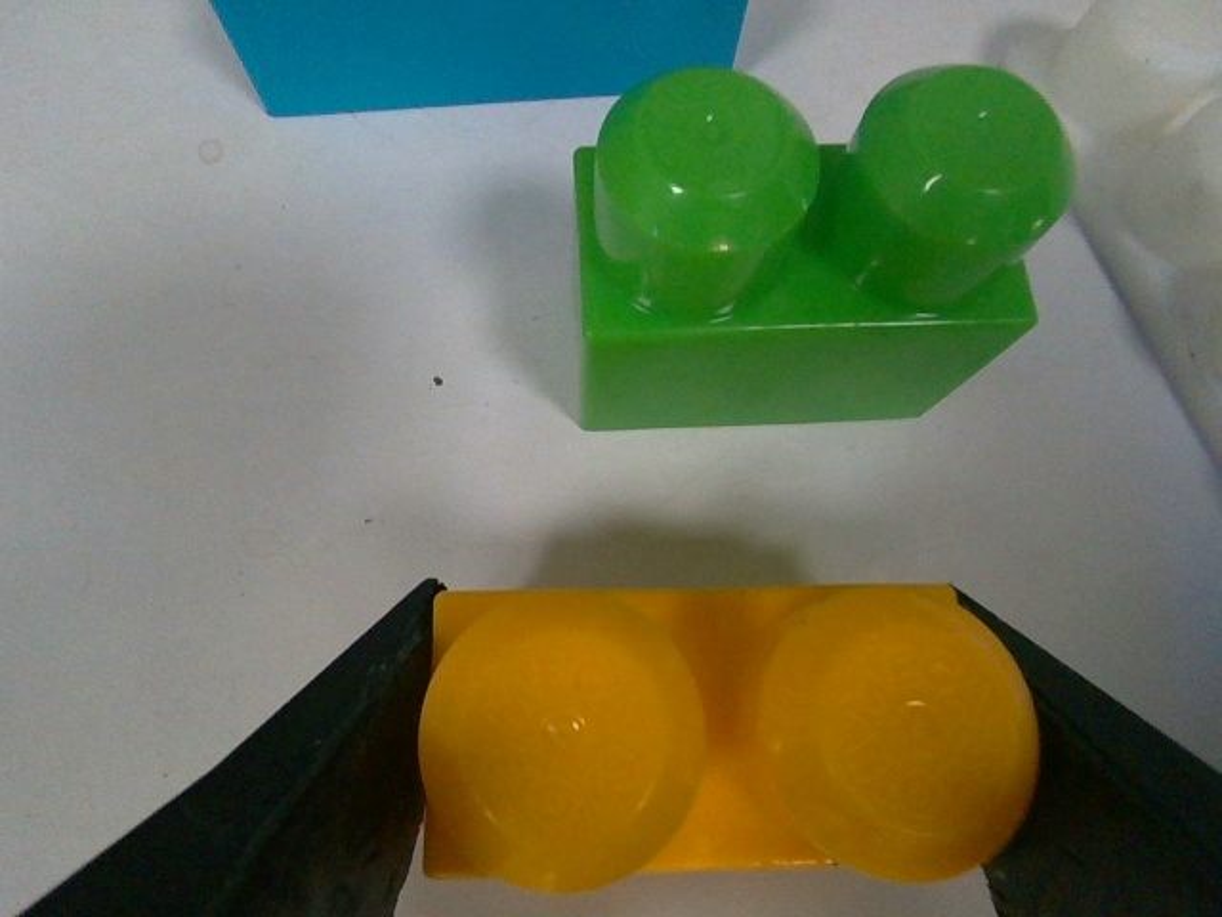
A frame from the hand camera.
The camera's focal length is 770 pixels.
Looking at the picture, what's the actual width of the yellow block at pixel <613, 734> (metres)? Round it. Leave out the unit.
0.03
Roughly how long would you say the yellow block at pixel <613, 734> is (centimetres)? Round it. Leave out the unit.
6
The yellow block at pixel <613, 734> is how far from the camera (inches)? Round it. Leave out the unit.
3
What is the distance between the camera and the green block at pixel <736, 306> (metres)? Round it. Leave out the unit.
0.10
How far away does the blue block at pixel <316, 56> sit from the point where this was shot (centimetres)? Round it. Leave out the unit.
14
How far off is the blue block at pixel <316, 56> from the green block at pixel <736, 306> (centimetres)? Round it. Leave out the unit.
10
